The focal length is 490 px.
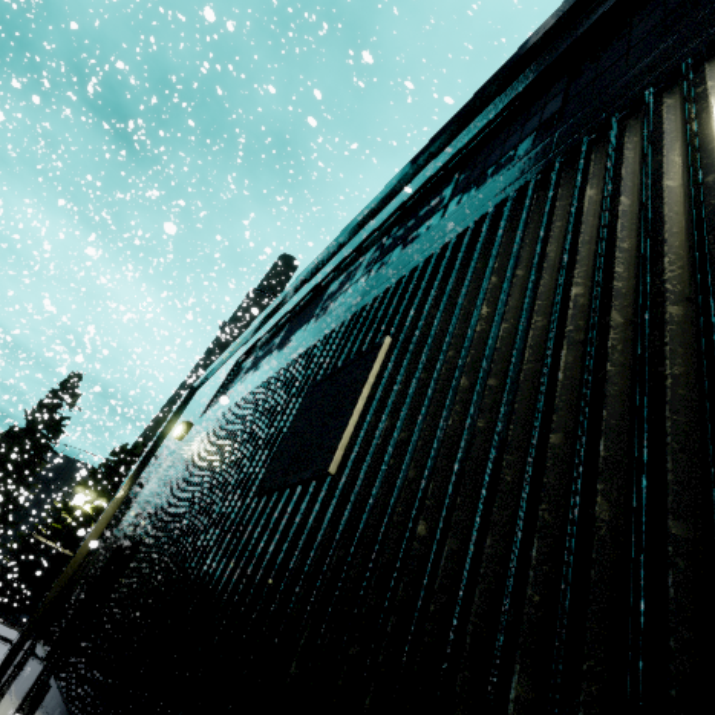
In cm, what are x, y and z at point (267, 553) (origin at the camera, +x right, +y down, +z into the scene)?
(-49, 106, 261)

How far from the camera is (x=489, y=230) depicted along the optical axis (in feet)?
9.63

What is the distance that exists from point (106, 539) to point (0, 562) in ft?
148

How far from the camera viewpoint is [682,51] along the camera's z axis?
7.77ft

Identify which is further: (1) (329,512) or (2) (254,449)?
(2) (254,449)

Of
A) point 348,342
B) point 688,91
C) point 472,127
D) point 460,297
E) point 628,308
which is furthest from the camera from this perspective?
point 472,127

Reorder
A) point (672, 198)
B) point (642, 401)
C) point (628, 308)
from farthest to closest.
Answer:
point (672, 198), point (628, 308), point (642, 401)

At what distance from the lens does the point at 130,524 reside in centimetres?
748

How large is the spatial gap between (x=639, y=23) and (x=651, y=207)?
2621 mm

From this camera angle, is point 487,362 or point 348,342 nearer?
point 487,362

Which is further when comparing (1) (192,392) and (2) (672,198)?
(1) (192,392)

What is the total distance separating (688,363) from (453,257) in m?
1.99

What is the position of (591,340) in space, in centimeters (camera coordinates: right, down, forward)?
(75, -5, 160)

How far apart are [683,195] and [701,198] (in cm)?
9

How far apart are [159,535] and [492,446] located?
4.66 meters

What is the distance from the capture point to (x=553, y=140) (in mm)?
3003

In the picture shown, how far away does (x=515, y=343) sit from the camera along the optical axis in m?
1.95

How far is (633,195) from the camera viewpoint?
1.94 m

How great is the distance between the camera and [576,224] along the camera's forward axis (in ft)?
7.05

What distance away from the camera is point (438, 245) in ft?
11.6

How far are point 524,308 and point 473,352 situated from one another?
0.28 meters

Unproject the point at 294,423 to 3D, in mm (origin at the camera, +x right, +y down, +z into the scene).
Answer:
(-468, 489, 3588)

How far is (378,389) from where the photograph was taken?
2776 mm
